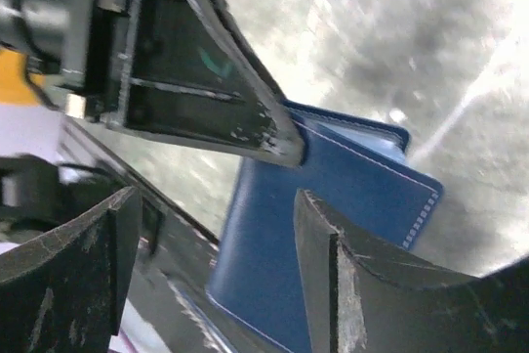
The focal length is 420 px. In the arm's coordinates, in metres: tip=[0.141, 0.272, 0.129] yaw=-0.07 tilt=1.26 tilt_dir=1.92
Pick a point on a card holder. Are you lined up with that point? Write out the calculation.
Card holder: at (353, 169)
Where the gripper would land if it went straight down: (409, 209)
Offset right in the image ≈ 0.014 m (measured in the arm's xy plane; from this camera angle, the point appears left of the landing spot)
Offset up in the image ≈ 0.014 m
Image right, in the arm's axes = (cos(yaw), sin(yaw)) = (cos(-0.07), sin(-0.07)) = (0.998, -0.070)
Image up, in the arm's axes = (-sin(yaw), cos(yaw)) = (0.070, 0.998)
Move = offset right · image right + offset up · image up = 0.014 · (0.998, -0.070) + 0.014 · (0.070, 0.998) = (0.015, 0.013) m
Goal = tip + move = (0.141, 0.272) + (0.015, 0.013) = (0.156, 0.285) m
Length of the move = √(0.015² + 0.013²) = 0.01985 m
Lined up (within 0.02 m)? 0.01985 < 0.02, so yes
